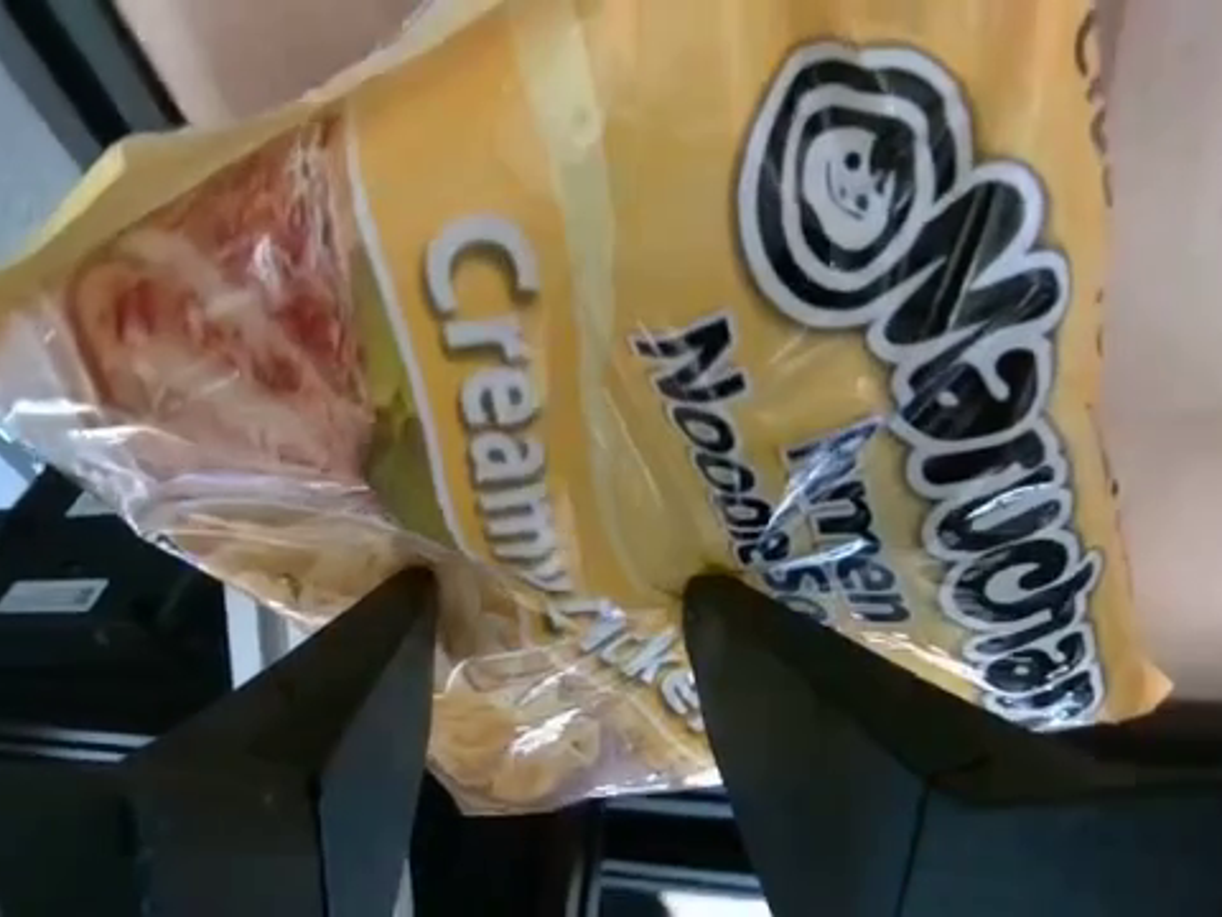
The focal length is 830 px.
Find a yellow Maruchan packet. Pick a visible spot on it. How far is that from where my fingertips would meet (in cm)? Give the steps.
Where the fingertips would meet: at (573, 604), depth ~ 10.9 cm
Yellow Maruchan packet: at (688, 411), depth ~ 8.4 cm
Forward = object depth - fingertip depth = 8.4 - 10.9 = -2.5 cm
Right of the fingertips ~ 0.9 cm
Down from the fingertips ~ -2.4 cm
Total distance = sqrt(forward**2 + right**2 + down**2) = sqrt((-2.5)**2 + 0.9**2 + (-2.4)**2) = 3.6 cm
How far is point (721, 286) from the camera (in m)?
0.076
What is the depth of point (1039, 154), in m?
0.067
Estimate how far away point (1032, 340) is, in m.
0.076
